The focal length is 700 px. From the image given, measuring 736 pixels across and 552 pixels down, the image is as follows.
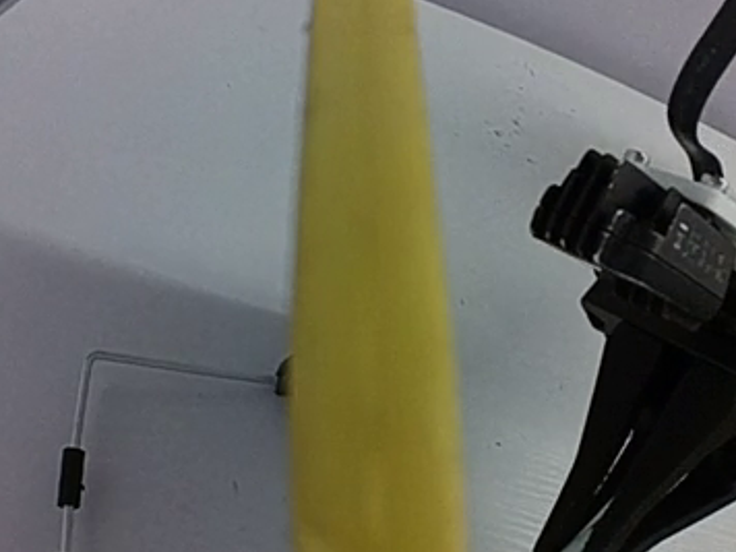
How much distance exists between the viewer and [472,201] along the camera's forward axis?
18.73 inches

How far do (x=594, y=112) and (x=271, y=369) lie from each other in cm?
38.0

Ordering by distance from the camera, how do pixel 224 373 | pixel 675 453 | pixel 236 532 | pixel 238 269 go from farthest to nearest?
pixel 238 269, pixel 224 373, pixel 236 532, pixel 675 453

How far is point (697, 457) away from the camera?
184 mm

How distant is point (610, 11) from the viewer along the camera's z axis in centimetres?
60.9

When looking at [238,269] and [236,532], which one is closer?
[236,532]

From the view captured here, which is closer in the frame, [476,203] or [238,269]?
[238,269]

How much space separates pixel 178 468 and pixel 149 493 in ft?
0.063

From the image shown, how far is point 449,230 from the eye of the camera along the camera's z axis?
1.493 ft

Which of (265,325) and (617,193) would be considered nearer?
(617,193)

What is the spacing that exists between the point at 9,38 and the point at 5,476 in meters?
0.346

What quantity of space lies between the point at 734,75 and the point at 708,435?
0.548 meters

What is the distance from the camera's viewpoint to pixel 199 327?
1.223ft

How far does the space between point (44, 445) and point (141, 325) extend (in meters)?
0.084

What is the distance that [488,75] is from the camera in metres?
0.575

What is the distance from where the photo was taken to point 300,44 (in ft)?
1.780

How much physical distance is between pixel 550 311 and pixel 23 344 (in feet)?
1.023

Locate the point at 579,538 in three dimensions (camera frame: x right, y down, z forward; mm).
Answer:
(66, 83, 204)

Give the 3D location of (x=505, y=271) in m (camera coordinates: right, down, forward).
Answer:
(0.088, -0.003, 0.445)

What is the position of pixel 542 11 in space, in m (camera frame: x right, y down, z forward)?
(0.166, -0.255, 0.630)

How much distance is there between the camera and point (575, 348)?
42.1 cm

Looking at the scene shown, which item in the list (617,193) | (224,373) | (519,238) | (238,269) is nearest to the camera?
(617,193)

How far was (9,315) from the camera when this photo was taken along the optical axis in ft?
1.145
